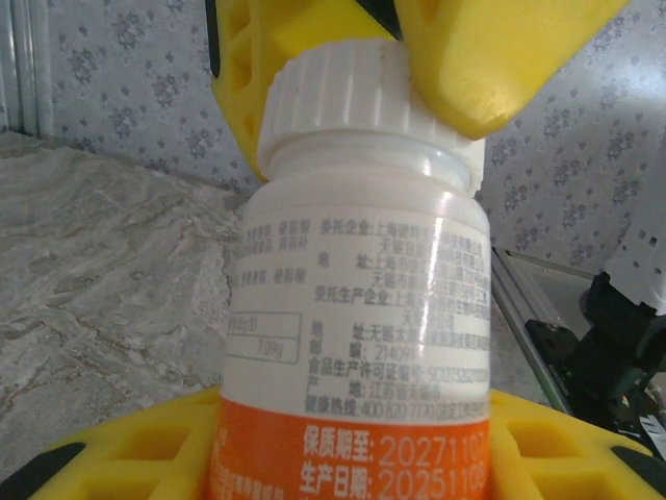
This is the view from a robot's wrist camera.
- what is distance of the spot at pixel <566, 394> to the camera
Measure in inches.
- 17.1 inches
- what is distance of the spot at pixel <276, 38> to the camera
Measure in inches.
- 3.3 inches
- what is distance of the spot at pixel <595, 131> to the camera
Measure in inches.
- 24.7 inches
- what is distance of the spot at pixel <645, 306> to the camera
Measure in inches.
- 14.4 inches
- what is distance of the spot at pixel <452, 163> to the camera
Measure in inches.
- 2.6 inches
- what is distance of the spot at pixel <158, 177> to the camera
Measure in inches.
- 22.5 inches
